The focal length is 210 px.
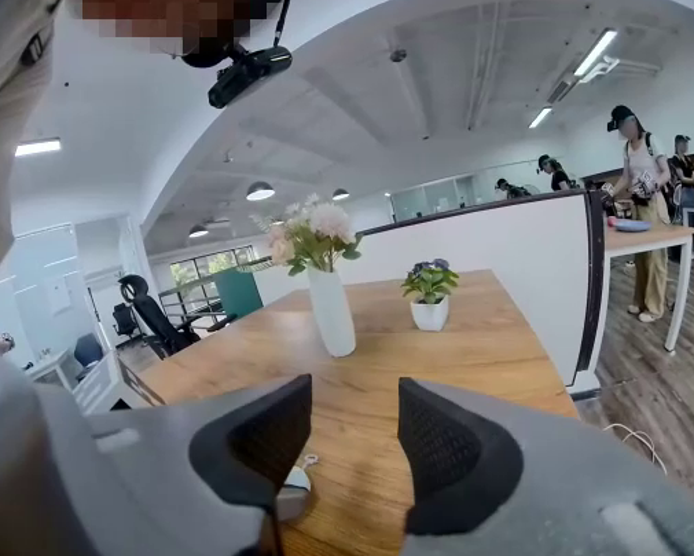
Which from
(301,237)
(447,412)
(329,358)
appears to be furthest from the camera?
(329,358)

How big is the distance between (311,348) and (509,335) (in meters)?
0.421

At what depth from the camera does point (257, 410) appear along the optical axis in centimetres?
6.2

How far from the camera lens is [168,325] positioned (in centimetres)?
109.4

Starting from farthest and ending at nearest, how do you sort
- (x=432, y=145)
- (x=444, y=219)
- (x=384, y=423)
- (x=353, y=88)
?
1. (x=432, y=145)
2. (x=353, y=88)
3. (x=444, y=219)
4. (x=384, y=423)

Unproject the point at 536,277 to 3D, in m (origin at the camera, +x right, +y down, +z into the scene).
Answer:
(0.732, -0.003, 0.635)

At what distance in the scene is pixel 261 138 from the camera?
3.410 metres

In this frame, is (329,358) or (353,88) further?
(353,88)

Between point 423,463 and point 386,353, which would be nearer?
point 423,463

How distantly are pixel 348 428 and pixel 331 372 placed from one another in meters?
0.139

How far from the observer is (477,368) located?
0.274 metres

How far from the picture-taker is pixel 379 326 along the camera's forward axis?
50.6 centimetres

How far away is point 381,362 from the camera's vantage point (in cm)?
36.3

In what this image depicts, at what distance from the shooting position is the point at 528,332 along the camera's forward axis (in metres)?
0.302

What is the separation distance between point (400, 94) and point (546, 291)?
4251mm

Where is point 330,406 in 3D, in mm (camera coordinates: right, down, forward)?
(-26, 192, 283)

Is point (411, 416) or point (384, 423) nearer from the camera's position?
point (411, 416)

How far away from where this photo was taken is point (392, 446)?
0.196 metres

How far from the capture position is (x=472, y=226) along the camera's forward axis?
705mm

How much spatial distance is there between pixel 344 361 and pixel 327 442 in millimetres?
181

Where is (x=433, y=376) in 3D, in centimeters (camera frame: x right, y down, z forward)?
(13.3, 15.3, 29.0)

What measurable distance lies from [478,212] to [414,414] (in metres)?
0.818

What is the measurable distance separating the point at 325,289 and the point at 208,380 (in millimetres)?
359
